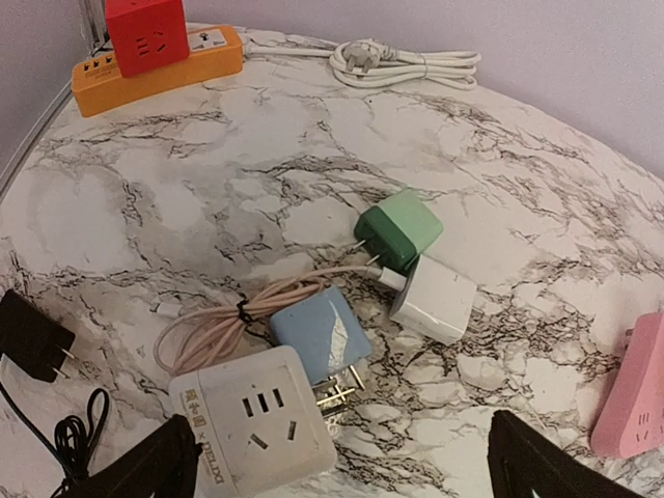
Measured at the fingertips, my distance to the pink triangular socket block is 23.4 centimeters.
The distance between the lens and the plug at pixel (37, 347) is 13.8 centimeters.
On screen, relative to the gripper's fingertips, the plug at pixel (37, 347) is higher.
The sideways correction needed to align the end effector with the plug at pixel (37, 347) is 16.5 centimeters to the left.
